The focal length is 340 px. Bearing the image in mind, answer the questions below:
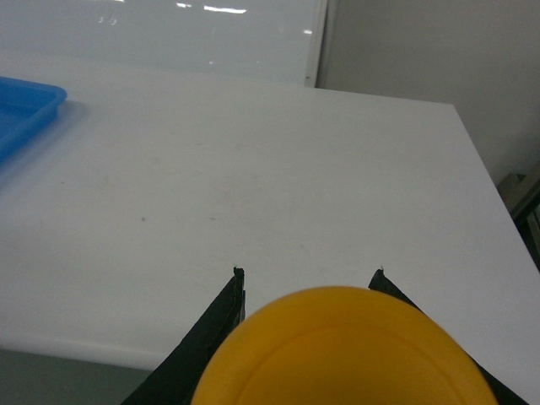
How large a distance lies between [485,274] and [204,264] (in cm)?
28.9

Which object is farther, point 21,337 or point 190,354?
point 21,337

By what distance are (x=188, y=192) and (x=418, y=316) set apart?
0.348 meters

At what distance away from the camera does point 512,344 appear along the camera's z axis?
0.301 meters

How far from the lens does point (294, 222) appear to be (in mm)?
378

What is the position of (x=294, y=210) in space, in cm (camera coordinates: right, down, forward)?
(2.0, -0.1, 39.1)

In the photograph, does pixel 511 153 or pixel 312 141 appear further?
pixel 511 153

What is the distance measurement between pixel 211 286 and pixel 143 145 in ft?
0.789

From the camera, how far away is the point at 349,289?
78 mm

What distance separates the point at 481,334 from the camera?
305 mm

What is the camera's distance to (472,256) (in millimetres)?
367

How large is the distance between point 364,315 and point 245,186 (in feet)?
1.142

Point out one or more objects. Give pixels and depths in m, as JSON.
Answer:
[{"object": "yellow button", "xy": [346, 351], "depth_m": 0.064}]

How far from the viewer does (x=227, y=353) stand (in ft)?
0.252

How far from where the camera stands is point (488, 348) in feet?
0.969

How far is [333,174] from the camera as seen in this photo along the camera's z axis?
1.453 ft

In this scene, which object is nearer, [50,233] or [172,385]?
[172,385]

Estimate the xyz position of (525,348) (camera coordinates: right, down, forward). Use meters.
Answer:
(0.219, 0.122, 0.299)
